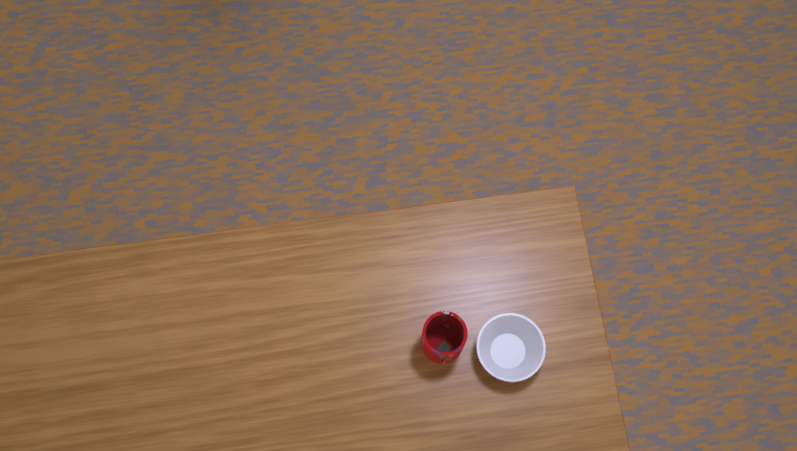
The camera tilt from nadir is 17°.
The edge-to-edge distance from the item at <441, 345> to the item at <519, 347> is 1.5 cm.
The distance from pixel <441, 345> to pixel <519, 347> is 10.6 cm.
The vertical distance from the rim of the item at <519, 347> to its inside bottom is 3.3 cm.
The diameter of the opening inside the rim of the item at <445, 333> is 4.9 cm.
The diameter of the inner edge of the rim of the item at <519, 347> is 8.5 cm.
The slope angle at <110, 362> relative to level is 0°.
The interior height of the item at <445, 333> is 6.6 cm.
